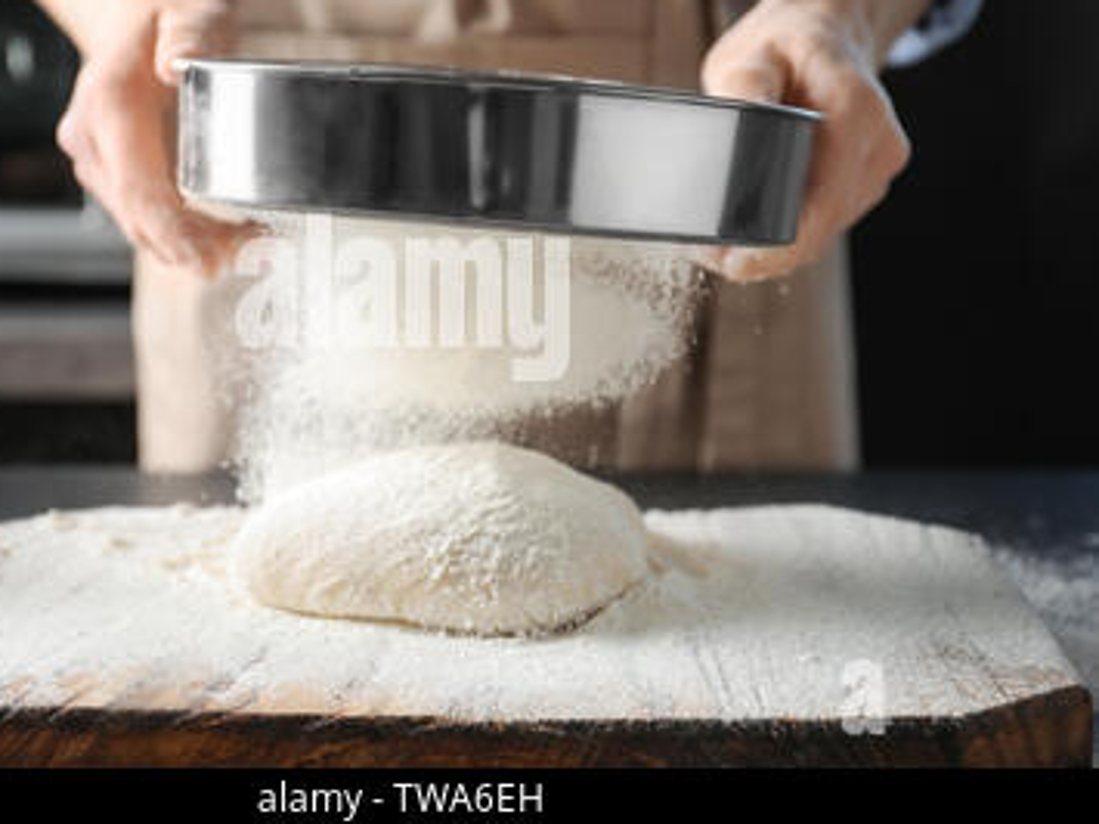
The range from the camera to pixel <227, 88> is 74 cm.
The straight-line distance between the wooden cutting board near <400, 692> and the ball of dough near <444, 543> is 8 cm.
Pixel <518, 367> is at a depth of 90 cm.
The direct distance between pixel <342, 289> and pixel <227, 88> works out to 16 cm.
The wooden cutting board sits 74 cm from the camera.
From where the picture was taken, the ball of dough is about 81 cm away.
